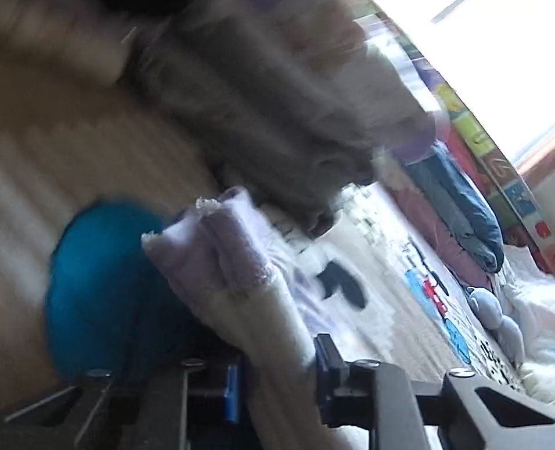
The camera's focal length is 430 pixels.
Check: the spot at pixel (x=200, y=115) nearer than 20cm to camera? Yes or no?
no

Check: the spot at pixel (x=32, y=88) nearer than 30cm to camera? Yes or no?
yes

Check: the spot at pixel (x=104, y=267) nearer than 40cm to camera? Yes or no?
yes

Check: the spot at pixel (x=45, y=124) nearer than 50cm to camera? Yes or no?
yes

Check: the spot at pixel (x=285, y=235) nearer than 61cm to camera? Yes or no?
yes

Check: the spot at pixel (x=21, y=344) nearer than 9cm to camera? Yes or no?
no

